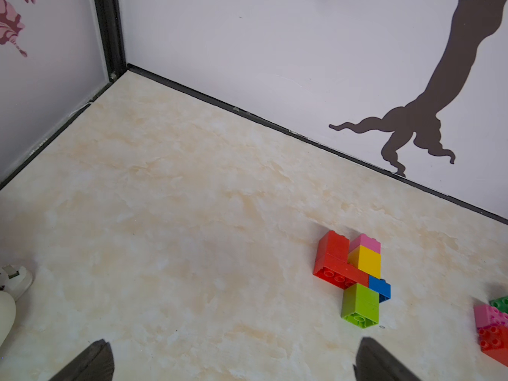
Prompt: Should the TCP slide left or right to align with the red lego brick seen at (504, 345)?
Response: right

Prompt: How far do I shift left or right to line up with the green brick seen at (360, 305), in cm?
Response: 16.3 cm right

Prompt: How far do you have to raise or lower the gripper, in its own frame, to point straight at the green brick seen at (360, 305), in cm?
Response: 15.4 cm down

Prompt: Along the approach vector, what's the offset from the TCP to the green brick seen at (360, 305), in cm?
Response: 17.3 cm

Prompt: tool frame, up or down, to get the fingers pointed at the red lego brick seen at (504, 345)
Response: down

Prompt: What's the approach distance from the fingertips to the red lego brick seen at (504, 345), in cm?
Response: 16.0 cm

